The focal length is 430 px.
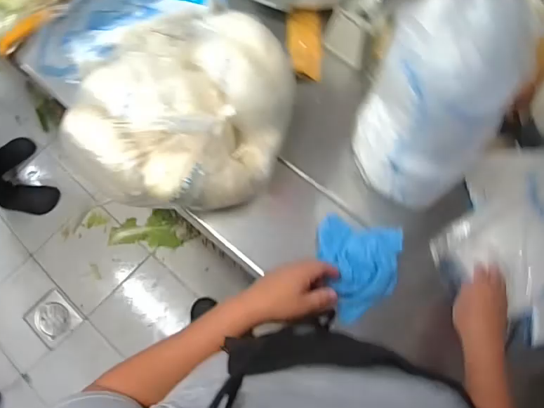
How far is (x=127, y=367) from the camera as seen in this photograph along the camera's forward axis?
0.407 metres

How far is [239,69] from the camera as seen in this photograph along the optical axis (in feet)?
1.645

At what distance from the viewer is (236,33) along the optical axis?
1.738 feet

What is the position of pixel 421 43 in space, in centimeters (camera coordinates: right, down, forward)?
(14.6, -14.0, 36.6)

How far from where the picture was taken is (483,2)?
33.3 cm

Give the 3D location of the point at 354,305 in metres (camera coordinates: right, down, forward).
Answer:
(0.107, 0.127, 0.528)

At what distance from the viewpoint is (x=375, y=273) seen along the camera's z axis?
53.7 cm

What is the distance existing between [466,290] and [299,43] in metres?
0.468

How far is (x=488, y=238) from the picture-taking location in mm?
552

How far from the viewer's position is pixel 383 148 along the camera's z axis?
514 mm

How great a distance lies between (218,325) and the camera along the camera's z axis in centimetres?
44.0

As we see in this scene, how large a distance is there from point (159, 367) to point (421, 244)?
365 millimetres

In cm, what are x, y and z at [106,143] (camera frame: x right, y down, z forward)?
(-19.5, -7.0, 48.0)

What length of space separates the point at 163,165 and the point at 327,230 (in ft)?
0.742

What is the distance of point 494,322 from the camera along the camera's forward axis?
449 mm
